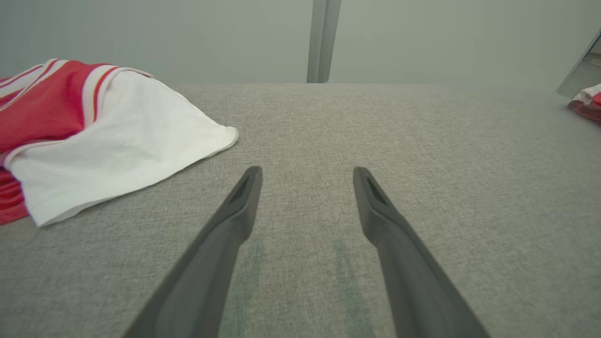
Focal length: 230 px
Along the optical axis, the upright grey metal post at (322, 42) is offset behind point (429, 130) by 325 millimeters.
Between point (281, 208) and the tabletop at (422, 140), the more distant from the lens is the tabletop at (422, 140).
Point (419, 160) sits 186 millimeters from the camera.
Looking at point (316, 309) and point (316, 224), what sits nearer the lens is point (316, 309).
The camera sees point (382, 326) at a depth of 102 millimeters.
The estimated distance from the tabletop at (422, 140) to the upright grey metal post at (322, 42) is 437 millimeters.
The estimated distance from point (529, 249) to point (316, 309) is 139 millimeters.
